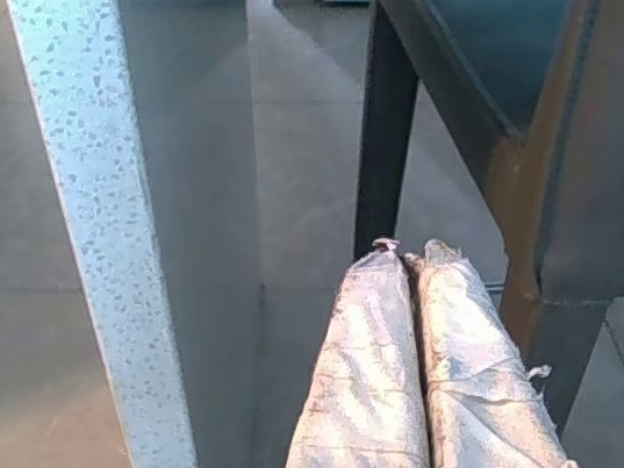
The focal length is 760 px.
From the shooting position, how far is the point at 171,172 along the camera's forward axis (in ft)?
1.241

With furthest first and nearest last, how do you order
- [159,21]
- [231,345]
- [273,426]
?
[273,426], [231,345], [159,21]

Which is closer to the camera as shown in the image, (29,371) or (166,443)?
(166,443)

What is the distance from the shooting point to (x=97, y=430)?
0.904 meters

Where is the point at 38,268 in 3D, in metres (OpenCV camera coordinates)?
(-0.411, 0.055, 1.152)

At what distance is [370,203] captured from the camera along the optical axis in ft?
2.507

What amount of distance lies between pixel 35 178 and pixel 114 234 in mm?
1097

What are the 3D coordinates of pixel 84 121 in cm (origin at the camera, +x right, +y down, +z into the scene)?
(-8.9, -4.3, 30.4)

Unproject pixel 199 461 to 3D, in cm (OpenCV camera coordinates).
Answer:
(-6.9, 14.1, 45.6)

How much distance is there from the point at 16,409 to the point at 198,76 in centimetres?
62.6

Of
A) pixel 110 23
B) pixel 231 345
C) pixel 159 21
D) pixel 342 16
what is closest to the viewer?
pixel 110 23

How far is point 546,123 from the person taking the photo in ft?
0.985

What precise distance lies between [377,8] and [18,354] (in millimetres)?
664

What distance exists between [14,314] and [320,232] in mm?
475

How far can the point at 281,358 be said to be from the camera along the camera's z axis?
100.2cm

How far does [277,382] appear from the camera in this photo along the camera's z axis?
967mm

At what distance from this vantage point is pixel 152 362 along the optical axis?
0.388m

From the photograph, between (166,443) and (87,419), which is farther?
(87,419)

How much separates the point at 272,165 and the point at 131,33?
1096 mm

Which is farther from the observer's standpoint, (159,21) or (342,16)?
(342,16)

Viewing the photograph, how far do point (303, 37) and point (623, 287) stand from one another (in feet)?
5.263

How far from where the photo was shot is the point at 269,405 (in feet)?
3.068

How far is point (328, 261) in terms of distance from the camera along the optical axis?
3.832 ft
